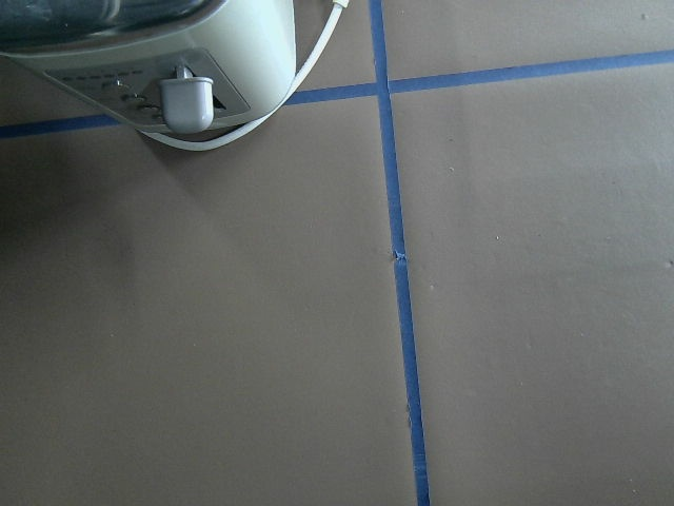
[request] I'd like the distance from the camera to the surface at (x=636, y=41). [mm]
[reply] ~377 millimeters
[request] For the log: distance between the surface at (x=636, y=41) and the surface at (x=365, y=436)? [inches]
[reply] ~14.7 inches
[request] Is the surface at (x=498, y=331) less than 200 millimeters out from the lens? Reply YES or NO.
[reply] NO
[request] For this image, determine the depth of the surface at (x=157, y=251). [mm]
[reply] ~395 millimeters
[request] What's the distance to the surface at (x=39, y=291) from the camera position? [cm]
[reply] ~39.9 centimeters
